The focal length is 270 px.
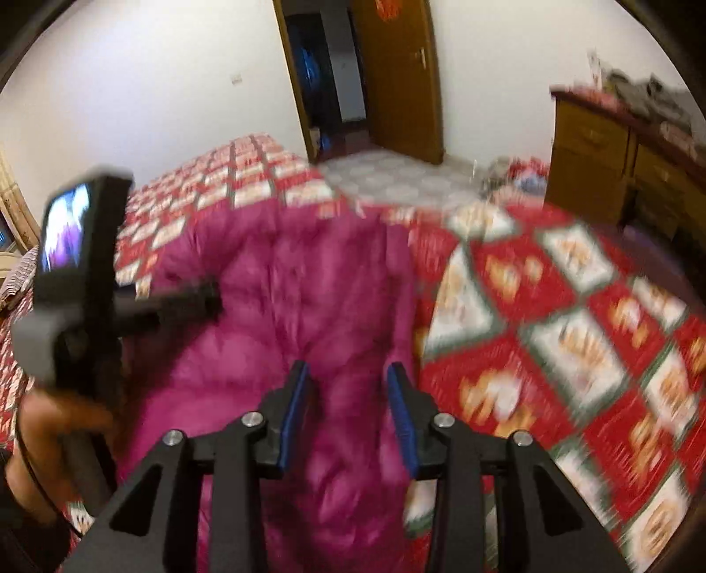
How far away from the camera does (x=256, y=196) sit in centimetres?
41.3

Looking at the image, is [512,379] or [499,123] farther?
[499,123]

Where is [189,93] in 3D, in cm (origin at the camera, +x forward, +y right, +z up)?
(116.3, -102.1, 137.7)

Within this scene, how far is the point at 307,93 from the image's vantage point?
244.6cm

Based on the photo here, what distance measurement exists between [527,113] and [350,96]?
8.560 feet

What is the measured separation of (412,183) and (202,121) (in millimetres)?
1482

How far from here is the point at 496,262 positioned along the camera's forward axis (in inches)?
7.59

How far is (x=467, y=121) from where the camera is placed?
126.2 cm

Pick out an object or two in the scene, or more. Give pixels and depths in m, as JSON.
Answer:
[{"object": "bedspread", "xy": [552, 335], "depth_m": 0.142}]

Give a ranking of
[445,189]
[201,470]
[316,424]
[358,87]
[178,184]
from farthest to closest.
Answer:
[358,87]
[445,189]
[178,184]
[316,424]
[201,470]

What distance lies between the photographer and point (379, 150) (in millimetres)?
2160

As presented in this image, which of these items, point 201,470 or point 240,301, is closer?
point 201,470

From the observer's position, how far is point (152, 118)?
1.14 metres

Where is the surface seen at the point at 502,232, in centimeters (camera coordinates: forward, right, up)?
(21.3, 14.6, 6.5)

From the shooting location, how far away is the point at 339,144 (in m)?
2.47

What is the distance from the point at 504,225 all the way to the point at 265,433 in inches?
10.00

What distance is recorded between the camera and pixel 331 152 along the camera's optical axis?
229.7 cm

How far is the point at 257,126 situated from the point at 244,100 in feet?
0.76
